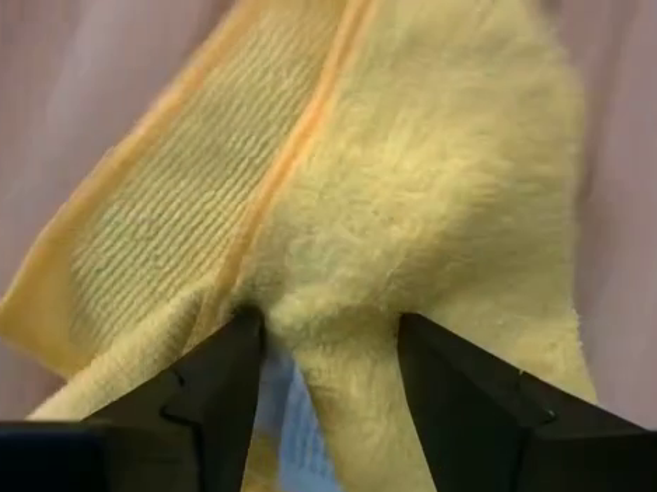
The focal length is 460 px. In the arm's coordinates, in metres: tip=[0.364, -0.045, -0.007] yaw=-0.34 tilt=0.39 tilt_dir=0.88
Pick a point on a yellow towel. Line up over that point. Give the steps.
Yellow towel: at (327, 316)
Spot straight below the gripper: (338, 335)
Error right in the image ~ -0.003 m
Error up in the image ~ 0.005 m
Image right, in the arm's axes = (cos(yaw), sin(yaw)) = (cos(-0.34), sin(-0.34)) = (0.943, -0.333)
Image up, in the arm's axes = (-sin(yaw), cos(yaw)) = (0.333, 0.943)
Move = error right * image right + error up * image up = -0.003 * (0.943, -0.333) + 0.005 * (0.333, 0.943) = (-0.001, 0.006) m
Target = tip + move = (0.364, -0.045) + (-0.001, 0.006) = (0.363, -0.039) m
Length of the move = sqrt((-0.001)**2 + 0.006**2) = 0.006 m
Lined up before the move (within 0.02 m)? 0.006 < 0.02, so yes
